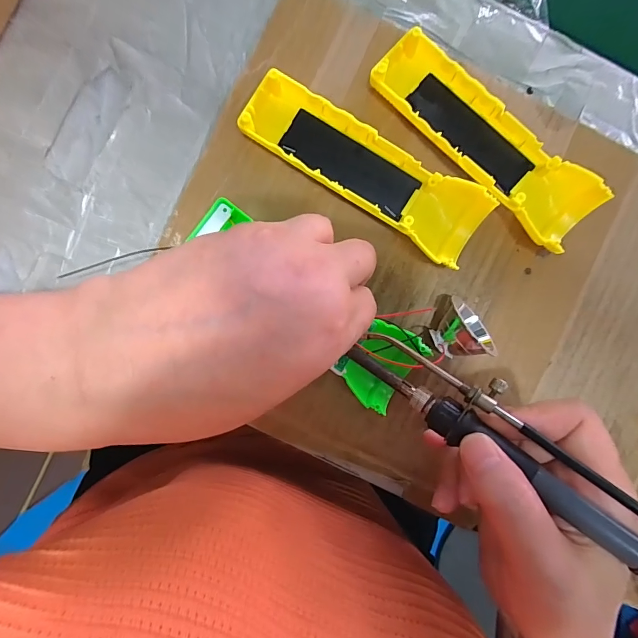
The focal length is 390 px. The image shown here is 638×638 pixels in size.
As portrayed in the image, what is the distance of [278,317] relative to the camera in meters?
0.14

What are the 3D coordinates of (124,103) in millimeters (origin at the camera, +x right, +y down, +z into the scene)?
(-129, -142, 255)

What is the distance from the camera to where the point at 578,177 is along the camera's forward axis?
244mm

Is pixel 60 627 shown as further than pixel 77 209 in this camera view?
No

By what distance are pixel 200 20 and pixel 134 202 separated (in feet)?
0.43

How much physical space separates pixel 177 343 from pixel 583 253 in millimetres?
277

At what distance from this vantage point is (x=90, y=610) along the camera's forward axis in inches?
5.91

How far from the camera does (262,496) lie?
0.742 ft

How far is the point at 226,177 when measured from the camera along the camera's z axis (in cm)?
25.6

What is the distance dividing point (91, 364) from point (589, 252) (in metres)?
0.31

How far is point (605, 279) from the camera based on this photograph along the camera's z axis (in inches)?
10.61

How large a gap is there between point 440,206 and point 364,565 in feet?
0.72

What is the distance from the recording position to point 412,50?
253 millimetres

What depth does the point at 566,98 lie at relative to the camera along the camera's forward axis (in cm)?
27.2

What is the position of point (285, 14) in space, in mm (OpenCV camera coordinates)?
(-22, -201, 255)

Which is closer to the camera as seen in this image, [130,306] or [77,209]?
[130,306]

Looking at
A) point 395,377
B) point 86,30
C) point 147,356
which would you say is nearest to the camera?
point 147,356

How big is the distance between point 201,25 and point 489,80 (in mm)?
199

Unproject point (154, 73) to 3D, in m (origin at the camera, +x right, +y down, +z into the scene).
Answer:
(-0.110, -0.164, 0.258)

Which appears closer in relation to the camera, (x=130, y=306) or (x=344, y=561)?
(x=130, y=306)

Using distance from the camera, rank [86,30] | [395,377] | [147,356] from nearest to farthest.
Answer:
[147,356] → [395,377] → [86,30]

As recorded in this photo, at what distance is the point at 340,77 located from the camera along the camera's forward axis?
0.847 feet

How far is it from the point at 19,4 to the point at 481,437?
0.38m
